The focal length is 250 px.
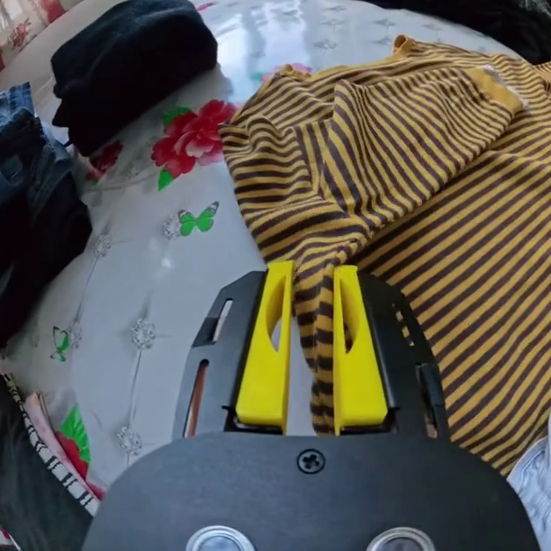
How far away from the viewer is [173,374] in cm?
24.3

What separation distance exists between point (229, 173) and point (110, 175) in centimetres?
23.1

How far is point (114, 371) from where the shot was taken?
0.259 metres

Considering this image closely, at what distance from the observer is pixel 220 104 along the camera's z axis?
0.347 m

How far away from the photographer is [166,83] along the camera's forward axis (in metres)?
0.360

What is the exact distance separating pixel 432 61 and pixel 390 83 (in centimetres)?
13.7

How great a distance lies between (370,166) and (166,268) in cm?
24.9

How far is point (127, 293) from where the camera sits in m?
0.282

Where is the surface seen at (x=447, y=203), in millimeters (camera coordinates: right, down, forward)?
(181, -76, 221)

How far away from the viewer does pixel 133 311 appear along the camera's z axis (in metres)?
0.273

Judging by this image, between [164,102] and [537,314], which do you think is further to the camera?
[164,102]

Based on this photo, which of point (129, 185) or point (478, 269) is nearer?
point (478, 269)

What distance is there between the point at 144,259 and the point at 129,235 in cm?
5.1

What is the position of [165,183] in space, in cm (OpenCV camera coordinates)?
(-15.3, -12.2, 31.8)

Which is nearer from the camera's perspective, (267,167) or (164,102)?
(267,167)

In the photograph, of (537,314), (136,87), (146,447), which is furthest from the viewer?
(136,87)

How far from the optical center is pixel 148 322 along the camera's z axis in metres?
0.265

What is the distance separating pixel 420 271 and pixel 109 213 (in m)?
0.408

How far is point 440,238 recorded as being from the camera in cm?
21.2

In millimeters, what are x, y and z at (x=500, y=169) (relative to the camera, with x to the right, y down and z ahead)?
(273, -132, 214)

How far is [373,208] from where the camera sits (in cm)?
22.9

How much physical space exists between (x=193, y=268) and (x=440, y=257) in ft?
0.834

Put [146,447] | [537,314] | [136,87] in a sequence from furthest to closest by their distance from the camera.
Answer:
[136,87], [146,447], [537,314]
